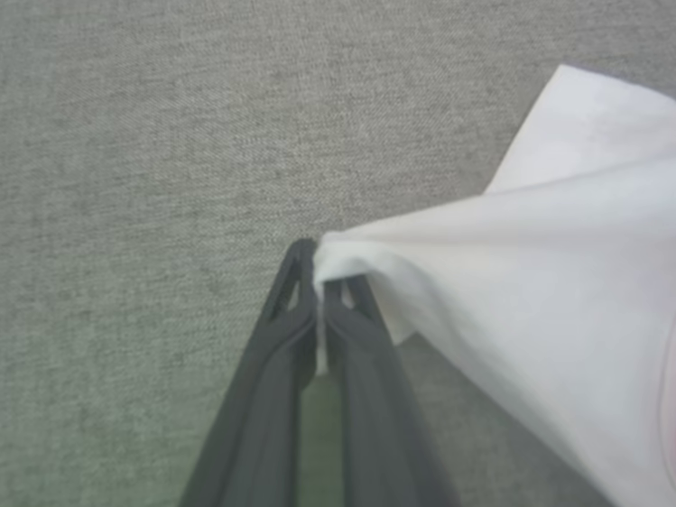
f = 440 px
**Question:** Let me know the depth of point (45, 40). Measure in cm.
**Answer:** I'd estimate 14.5 cm.

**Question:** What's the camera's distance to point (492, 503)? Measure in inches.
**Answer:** Close to 3.9 in.

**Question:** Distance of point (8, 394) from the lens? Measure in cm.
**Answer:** Approximately 10.7 cm.

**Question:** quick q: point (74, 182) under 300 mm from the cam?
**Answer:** yes

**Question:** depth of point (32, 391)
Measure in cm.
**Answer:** Roughly 10.7 cm.

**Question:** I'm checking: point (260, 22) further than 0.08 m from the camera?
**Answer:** yes

